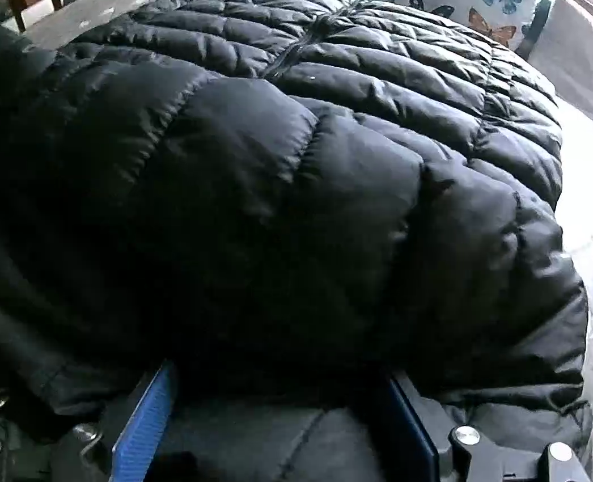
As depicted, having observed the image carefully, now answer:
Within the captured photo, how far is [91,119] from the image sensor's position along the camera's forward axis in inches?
4.31

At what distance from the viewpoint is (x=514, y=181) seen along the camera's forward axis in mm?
156

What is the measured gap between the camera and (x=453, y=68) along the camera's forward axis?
0.220m

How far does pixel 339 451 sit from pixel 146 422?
5.4cm

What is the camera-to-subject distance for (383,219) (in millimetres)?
105

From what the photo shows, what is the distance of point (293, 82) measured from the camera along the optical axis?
0.203m

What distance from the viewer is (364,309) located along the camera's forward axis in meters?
0.105

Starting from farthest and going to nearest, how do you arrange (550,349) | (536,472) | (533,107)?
1. (533,107)
2. (550,349)
3. (536,472)

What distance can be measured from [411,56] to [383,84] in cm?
6.1

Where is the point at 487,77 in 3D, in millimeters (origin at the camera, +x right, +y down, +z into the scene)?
(149, -128, 220)

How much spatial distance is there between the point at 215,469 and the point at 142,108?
4.77 inches

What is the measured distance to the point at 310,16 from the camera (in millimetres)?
273

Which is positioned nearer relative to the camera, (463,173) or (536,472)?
(536,472)

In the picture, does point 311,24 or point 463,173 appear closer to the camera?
point 463,173

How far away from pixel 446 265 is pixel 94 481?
4.34 inches

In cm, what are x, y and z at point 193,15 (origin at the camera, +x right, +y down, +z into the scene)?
(-8.8, -20.6, 25.8)

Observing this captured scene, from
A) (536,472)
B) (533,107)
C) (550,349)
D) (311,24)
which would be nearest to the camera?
(536,472)

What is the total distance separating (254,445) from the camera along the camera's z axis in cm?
8.9

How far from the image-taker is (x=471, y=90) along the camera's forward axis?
8.07 inches

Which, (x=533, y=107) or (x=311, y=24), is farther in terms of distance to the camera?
(x=311, y=24)

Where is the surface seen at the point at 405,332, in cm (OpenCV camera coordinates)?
(3.5, 2.8, 10.6)

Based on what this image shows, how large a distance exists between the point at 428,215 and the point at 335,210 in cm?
3.0
